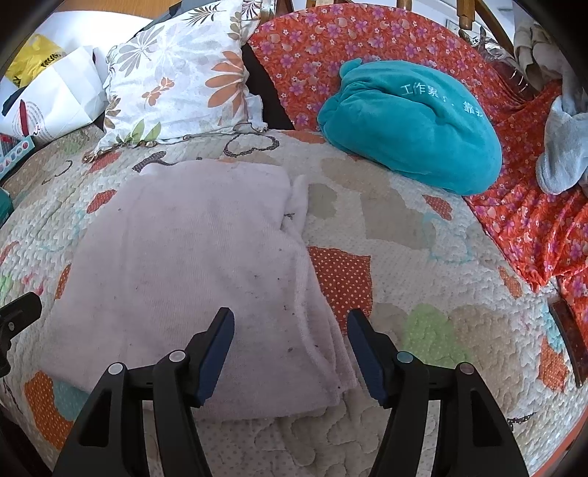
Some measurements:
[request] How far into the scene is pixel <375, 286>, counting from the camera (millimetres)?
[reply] 186mm
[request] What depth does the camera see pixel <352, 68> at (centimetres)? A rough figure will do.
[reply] 32cm
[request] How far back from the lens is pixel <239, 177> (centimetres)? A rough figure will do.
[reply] 23cm
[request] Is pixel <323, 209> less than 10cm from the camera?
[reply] Nope
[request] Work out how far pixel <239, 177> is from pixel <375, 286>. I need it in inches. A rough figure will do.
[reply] 7in
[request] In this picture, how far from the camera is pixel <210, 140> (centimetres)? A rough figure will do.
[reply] 38cm
